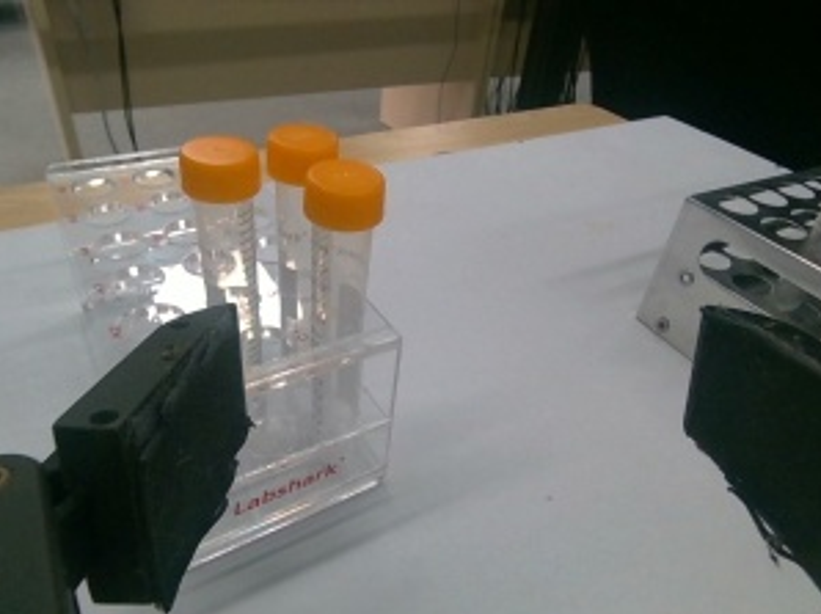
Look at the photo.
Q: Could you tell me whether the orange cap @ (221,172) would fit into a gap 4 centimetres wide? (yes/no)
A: Yes.
